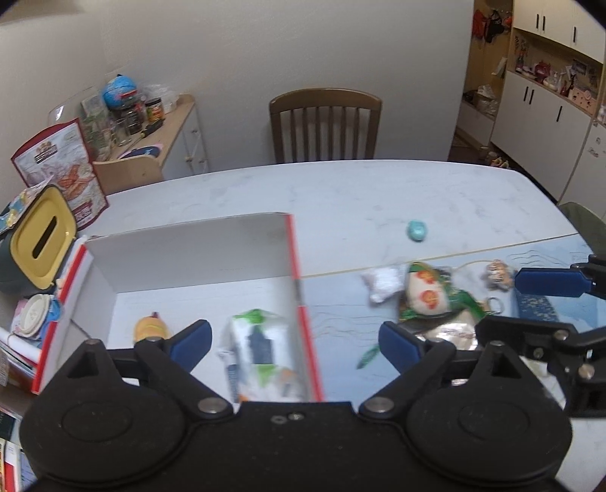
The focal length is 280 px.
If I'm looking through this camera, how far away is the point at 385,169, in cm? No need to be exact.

57 centimeters

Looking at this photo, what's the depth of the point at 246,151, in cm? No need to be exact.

119 centimeters

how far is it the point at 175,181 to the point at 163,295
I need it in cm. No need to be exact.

31 centimeters

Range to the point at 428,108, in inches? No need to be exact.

44 inches

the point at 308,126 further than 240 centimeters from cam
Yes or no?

no

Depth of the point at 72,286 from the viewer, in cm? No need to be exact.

26 centimeters

